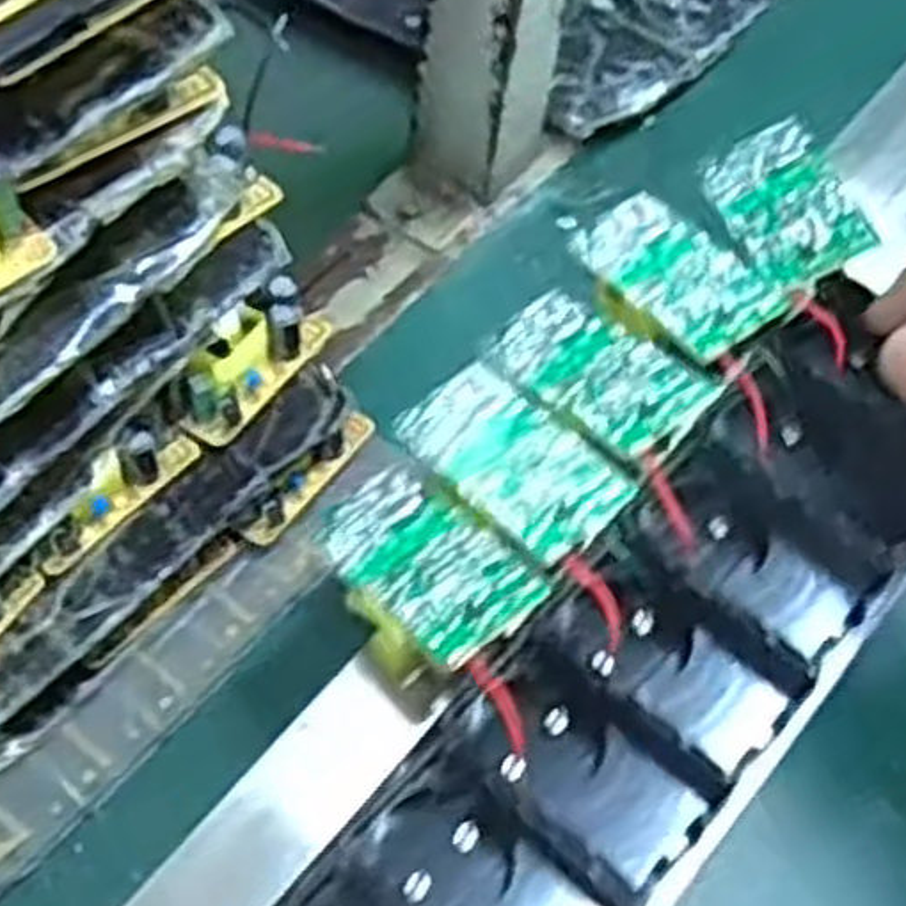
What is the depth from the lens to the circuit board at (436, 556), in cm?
36.3
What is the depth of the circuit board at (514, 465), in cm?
38.1
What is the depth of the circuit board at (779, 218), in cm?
42.8
